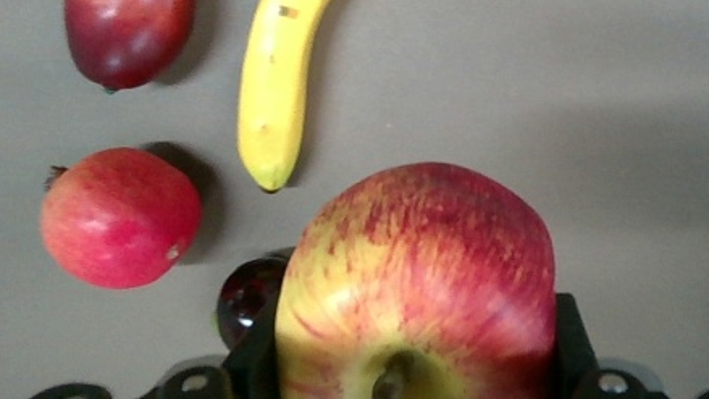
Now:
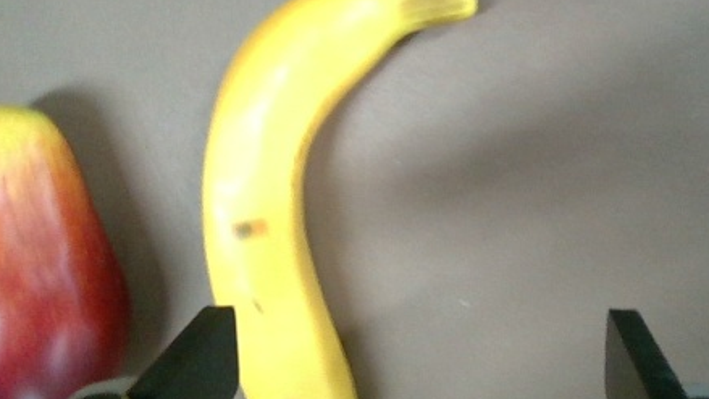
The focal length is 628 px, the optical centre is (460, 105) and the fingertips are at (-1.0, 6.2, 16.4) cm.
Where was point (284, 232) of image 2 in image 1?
[306, 23]
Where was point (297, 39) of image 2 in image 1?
out of view
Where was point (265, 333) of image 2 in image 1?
[268, 78]
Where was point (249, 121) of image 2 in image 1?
out of view
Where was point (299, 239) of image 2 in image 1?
[311, 33]
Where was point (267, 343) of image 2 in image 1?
[267, 84]
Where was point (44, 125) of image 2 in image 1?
out of view
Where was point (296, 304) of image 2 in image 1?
[293, 68]
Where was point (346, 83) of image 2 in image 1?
out of view
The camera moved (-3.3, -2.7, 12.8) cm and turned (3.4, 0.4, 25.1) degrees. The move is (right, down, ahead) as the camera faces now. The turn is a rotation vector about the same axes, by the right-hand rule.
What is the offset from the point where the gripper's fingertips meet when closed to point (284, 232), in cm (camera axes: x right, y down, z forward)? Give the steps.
Same point in image 1: (306, 23)
Lens distortion: small
Without the rotation = (306, 23) rotated by (-3.4, -0.4, -25.1) degrees = (290, 133)
Parallax in y = 133 − 232 = -99 px
Pixels from centre = 133 − 105 = 28 px
Depth = (focal length × move down − pixels from centre × move ahead) / parallax = (628 × (-2.7) − 28 × 12.8) / (-99) = (-1695.6 − 358.4) / (-99) = -2054 / (-99) = 20.7 cm
Right of the camera = (x − centre x) × depth / focal length = (284 − 460) × 20.7 / 628 = -5.8 cm
Down from the camera = (y − centre y) × depth / focal length = (232 − 105) × 20.7 / 628 = 4.2 cm
Offset = (right, down, depth) − fingertips = (-5.8, 4.2, 20.7) − (-1.0, 6.2, 16.4) = (-4.8, -2.0, 4.3) cm
Between the fingers? no
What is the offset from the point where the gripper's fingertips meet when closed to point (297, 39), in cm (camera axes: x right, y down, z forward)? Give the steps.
Same point in image 1: out of view, so can't triangulate
Depth by eye ≈ 20.6 cm
Right of the camera = (x − centre x) × depth / focal length = (297 − 460) × 20.6 / 628 = -5.3 cm
Down from the camera = (y − centre y) × depth / focal length = (39 − 105) × 20.6 / 628 = -2.2 cm
Offset = (right, down, depth) − fingertips = (-5.3, -2.2, 20.6) − (-1.0, 6.2, 16.4) = (-4.3, -8.4, 4.2) cm
Between the fingers? no
